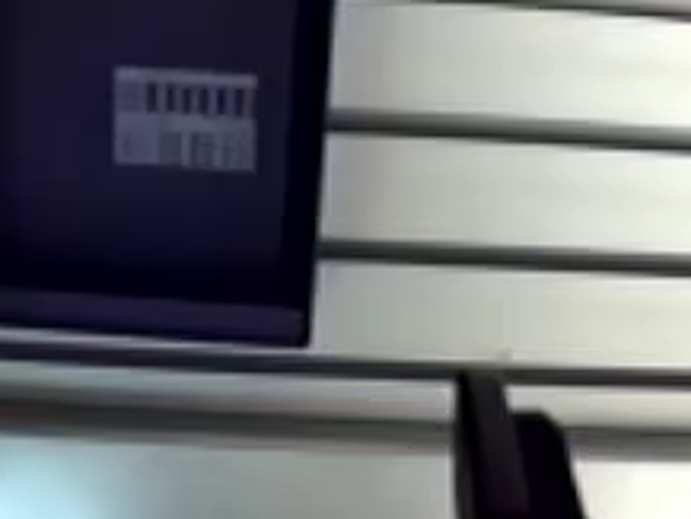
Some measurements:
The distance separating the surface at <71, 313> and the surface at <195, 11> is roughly 11.7 cm.
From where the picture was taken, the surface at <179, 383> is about 48.0 cm away.
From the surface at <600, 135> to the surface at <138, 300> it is 17.8 cm.
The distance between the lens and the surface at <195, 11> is 41.1 cm.
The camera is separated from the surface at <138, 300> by 43.3 cm.
